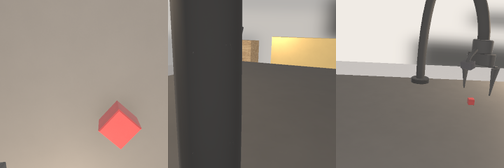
Depth estimate for the cube at pixel (119, 125), please. Report lengths in centimetres.
=> 13.1 centimetres
Is it more than 30 centimetres from the camera to the surface at (36, 101)? Return a boolean.
=> false
How far are the cube at pixel (119, 125) and the surface at (129, 3) from each other? Report lengths in centimetres.
=> 8.7 centimetres
distance camera the surface at (122, 65)
Report lengths in centimetres.
=> 14.3 centimetres
Give the depth of the surface at (97, 134) relative to the camera. Report lengths in centimetres.
=> 15.8 centimetres
what's the real distance the surface at (97, 134) to the surface at (132, 13)
Report lengths in centimetres.
=> 9.9 centimetres
the camera and the surface at (34, 60) less than 19 centimetres apart? Return a boolean.
=> true
